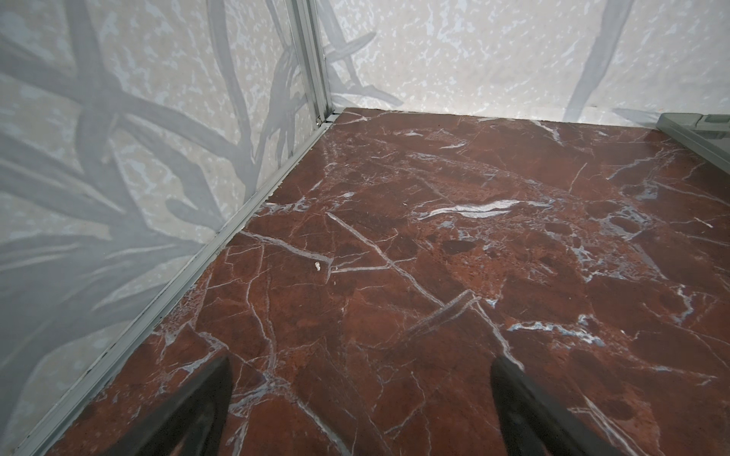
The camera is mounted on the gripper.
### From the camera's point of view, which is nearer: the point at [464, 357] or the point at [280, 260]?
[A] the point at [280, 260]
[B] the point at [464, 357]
[B]

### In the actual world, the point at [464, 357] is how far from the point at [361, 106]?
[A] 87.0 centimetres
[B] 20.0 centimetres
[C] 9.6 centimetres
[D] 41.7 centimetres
[D]

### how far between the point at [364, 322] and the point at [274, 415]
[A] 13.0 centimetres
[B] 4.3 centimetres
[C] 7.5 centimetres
[C]

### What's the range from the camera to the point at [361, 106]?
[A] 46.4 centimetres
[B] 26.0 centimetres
[A]

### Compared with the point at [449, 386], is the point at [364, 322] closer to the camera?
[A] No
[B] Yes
[A]

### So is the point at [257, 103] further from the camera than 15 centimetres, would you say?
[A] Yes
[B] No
[A]

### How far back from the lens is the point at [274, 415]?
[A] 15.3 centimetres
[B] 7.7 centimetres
[A]

